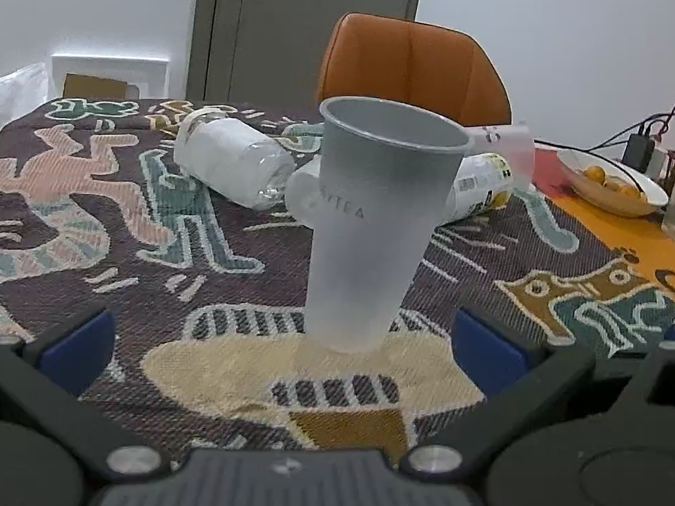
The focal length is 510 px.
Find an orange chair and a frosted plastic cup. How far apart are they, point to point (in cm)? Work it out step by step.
Orange chair: pixel (413, 65), depth ≈ 107.9 cm
Frosted plastic cup: pixel (378, 224), depth ≈ 26.0 cm
Offset across the image ≈ 36.9 cm
Depth offset = 107.9 - 26.0 = 81.9 cm
Distance = √(offset across the image² + depth offset²) = √(36.9² + 81.9²) = 89.8 cm
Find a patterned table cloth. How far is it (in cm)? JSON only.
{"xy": [30, 273], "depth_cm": 32.5}
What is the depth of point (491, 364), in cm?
11.2
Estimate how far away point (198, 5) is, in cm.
177.7
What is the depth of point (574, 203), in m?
0.645
